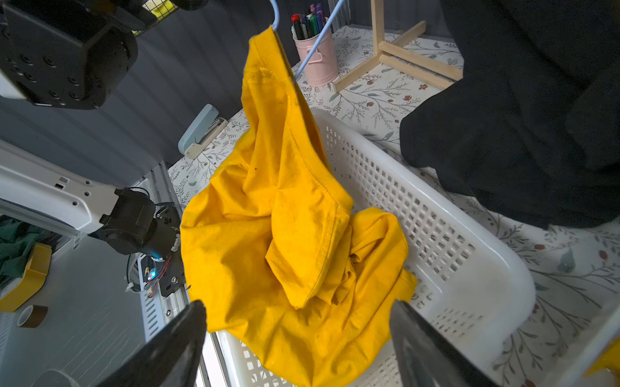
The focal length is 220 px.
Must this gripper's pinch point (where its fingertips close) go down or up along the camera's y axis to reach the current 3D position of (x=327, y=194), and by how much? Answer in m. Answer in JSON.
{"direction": "up", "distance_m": 0.046}

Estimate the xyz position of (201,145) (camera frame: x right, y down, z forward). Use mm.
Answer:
(-273, -116, 602)

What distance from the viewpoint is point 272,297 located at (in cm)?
25.3

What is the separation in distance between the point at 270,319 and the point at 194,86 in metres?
0.607

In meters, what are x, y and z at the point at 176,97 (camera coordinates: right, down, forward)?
(-0.341, -0.236, 0.595)

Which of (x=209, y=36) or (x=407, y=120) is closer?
(x=407, y=120)

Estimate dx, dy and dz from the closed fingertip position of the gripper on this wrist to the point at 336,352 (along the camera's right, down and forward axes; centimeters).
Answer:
(3.6, 10.5, 12.6)

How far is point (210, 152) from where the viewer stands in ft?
1.955

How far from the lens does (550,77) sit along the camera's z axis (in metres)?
0.231

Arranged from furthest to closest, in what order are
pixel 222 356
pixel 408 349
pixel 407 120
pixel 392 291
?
1. pixel 407 120
2. pixel 222 356
3. pixel 392 291
4. pixel 408 349

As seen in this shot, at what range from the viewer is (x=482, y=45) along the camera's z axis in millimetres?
297

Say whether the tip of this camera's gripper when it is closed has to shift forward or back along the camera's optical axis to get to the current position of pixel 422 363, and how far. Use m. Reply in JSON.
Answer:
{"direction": "back", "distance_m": 0.020}

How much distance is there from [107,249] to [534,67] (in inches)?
32.65

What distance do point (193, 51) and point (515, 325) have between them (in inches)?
28.89

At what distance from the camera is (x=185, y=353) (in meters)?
0.080

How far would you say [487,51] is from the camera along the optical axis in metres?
0.295

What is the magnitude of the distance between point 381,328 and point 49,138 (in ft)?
2.465

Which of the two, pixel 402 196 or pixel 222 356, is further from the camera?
pixel 222 356

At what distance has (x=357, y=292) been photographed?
0.854 feet

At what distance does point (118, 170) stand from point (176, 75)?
0.292 metres

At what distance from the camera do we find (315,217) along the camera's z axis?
0.807 ft

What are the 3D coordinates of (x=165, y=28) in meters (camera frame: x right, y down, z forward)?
(-0.320, -0.357, 0.512)

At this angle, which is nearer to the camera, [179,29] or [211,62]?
[179,29]

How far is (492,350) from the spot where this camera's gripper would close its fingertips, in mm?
160

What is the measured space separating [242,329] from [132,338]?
0.307 metres

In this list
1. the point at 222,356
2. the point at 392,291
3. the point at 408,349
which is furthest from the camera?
the point at 222,356

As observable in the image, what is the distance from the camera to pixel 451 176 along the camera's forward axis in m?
0.317
